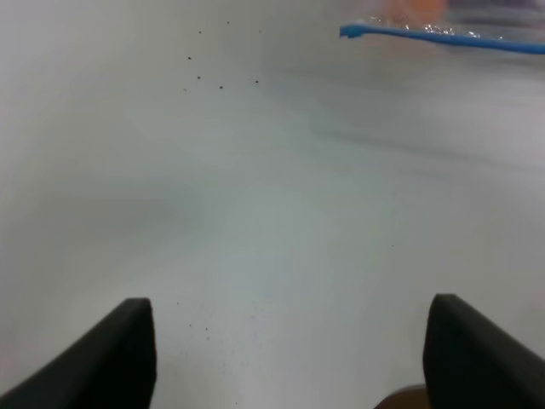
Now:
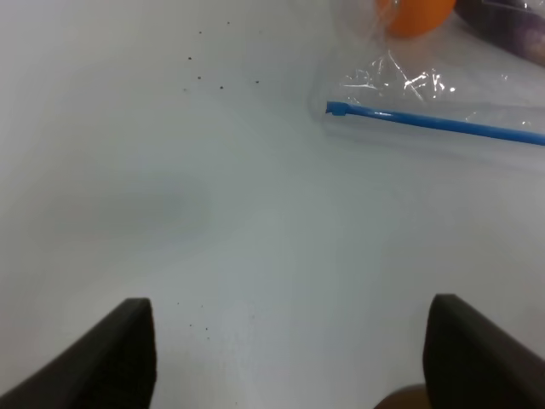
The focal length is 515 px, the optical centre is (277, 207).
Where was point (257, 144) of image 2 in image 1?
[257, 144]
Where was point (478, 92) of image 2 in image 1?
[479, 92]
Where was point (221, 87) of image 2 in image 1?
[221, 86]
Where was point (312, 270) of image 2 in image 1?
[312, 270]
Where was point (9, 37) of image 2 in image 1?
[10, 37]
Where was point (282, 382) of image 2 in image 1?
[281, 382]
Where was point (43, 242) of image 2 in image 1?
[43, 242]
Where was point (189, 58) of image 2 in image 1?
[188, 57]
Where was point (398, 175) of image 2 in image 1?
[399, 176]
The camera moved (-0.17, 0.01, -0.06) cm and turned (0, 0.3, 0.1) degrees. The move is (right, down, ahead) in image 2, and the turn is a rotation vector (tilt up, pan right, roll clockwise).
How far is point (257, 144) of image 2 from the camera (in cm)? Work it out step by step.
Match in image 1: (257, 144)
Lens distortion: small
Without the rotation = (257, 144) rotated by (0, -0.3, -0.1) degrees = (254, 144)
Shift in x = 254 - 257 = -3 px, too small to triangulate
Estimated depth ≈ 45.2 cm
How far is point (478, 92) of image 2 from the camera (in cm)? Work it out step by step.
Match in image 1: (479, 92)
Lens distortion: small
Without the rotation = (479, 92) rotated by (0, -0.3, -0.1) degrees = (476, 92)
Shift in x = 476 - 478 = -2 px, too small to triangulate
Estimated depth ≈ 49.6 cm
